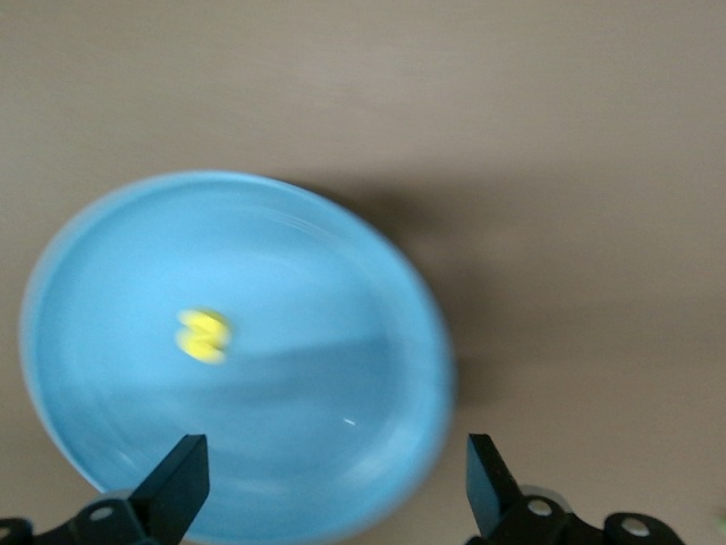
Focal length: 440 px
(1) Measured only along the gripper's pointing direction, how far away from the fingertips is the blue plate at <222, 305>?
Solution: approx. 5.5 cm
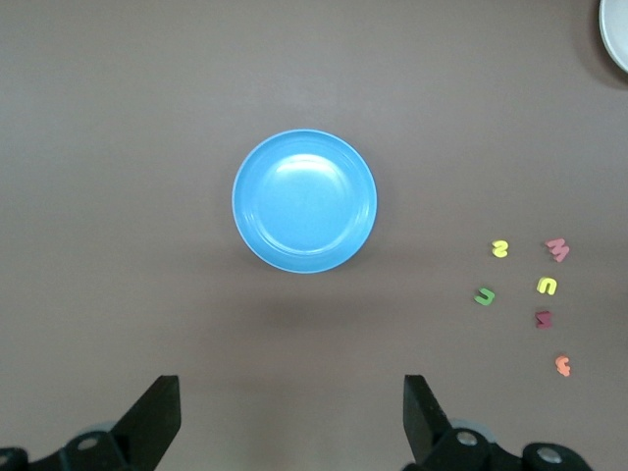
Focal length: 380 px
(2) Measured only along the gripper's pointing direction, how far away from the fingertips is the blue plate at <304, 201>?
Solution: approx. 38.2 cm
